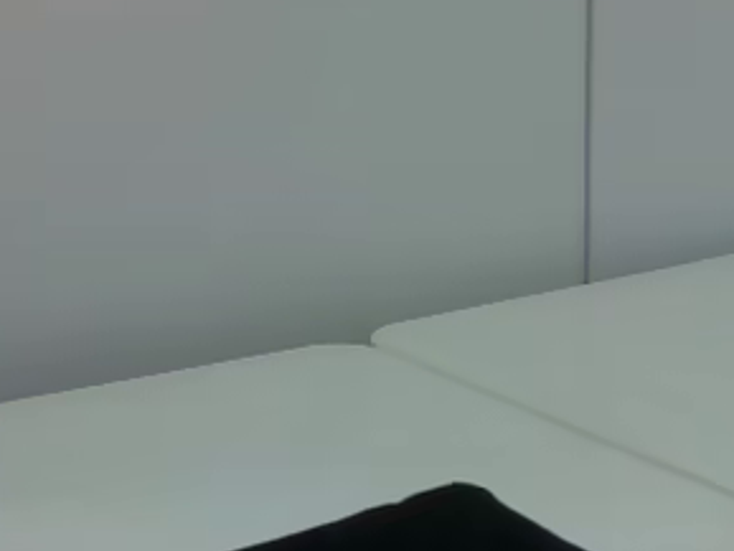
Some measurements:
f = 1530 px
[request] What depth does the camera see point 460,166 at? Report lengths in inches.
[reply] It's roughly 35.8 inches from the lens.
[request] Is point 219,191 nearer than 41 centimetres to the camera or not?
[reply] No
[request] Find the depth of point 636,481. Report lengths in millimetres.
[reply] Somewhere near 608 millimetres.
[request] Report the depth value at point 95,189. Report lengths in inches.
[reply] The depth is 32.2 inches.
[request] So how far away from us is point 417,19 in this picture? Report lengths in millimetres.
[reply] It's roughly 877 millimetres from the lens.
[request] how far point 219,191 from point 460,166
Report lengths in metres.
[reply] My estimate is 0.150 metres.
